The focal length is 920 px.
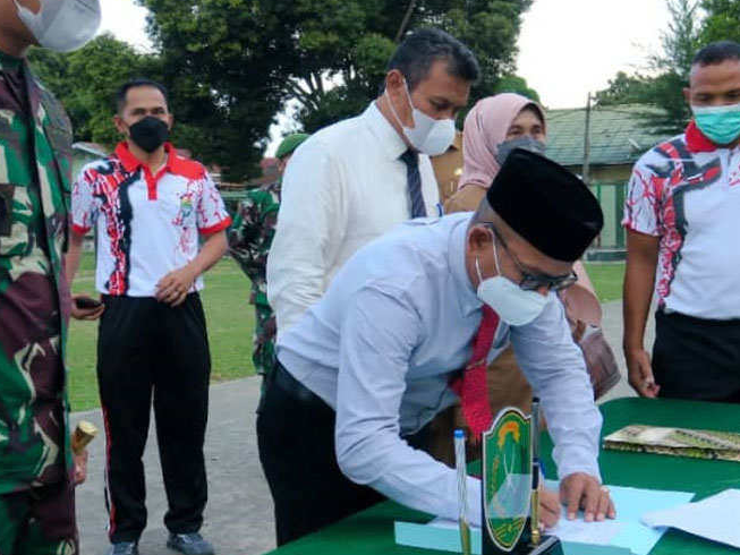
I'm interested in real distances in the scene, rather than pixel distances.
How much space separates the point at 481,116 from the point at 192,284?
142cm

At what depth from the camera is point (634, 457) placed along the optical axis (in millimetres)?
2360

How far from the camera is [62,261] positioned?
1.83m

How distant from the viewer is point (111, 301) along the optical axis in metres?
3.82

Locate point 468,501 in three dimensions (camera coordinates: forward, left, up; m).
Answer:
(1.44, -0.16, -0.35)

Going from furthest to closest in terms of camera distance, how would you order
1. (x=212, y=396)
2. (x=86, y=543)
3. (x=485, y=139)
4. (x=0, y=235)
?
(x=212, y=396), (x=86, y=543), (x=485, y=139), (x=0, y=235)

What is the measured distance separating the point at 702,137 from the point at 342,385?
197cm

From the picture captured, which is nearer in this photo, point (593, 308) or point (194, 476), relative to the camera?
point (593, 308)

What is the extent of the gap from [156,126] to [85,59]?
2143 cm

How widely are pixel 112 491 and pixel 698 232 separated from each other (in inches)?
96.7

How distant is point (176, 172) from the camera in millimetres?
4015

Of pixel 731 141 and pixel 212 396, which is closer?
pixel 731 141

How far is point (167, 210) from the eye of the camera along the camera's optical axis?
3914 millimetres

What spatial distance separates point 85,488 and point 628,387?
155 inches

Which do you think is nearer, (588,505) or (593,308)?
(588,505)

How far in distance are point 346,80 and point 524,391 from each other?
2039 cm

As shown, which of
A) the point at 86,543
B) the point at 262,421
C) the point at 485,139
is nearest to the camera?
the point at 262,421

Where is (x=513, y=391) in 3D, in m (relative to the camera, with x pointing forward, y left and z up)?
(2.84, -0.45, -0.35)

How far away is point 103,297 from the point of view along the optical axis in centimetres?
388

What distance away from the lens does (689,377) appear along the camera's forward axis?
3157 mm

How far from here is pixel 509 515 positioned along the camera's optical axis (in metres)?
1.44

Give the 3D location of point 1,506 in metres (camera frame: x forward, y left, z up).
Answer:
(1.66, 0.66, -0.41)

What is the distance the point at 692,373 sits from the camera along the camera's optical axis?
3.15m
